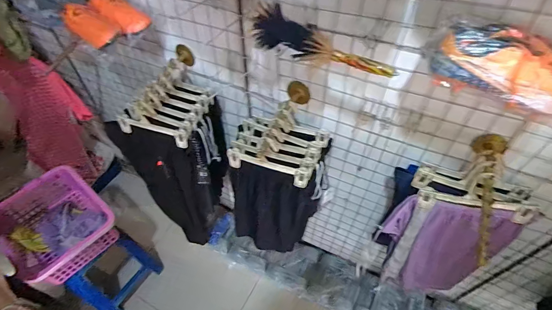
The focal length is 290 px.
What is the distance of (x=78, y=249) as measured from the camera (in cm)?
97.2

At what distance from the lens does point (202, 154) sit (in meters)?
1.002

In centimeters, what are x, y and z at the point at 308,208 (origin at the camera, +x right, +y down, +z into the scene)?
(10.8, 18.2, 98.4)

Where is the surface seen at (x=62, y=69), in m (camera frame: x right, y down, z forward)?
(-0.953, -0.378, 1.304)

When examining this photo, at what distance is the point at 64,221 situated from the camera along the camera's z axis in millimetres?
1106

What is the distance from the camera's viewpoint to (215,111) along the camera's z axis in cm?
107.7

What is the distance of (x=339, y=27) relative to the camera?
0.679m

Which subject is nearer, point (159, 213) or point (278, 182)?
point (278, 182)

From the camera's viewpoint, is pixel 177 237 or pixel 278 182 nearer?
pixel 278 182

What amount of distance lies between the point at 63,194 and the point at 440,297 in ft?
5.488

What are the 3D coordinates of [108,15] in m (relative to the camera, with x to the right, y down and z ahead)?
(-0.495, -0.410, 0.871)

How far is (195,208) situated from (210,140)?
0.368 m

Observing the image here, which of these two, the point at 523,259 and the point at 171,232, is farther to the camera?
the point at 171,232

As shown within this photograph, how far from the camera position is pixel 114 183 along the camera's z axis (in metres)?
1.978

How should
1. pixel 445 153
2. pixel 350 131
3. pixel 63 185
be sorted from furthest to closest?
1. pixel 63 185
2. pixel 350 131
3. pixel 445 153

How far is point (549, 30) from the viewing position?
525mm

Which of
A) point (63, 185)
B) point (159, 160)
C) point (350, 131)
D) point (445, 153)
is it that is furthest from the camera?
point (63, 185)

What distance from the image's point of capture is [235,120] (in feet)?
3.525

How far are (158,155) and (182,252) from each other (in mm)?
701

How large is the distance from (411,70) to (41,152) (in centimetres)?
185.7

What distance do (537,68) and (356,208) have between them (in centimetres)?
75.9

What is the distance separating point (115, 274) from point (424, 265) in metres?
1.392

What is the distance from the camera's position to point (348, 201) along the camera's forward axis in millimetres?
1109
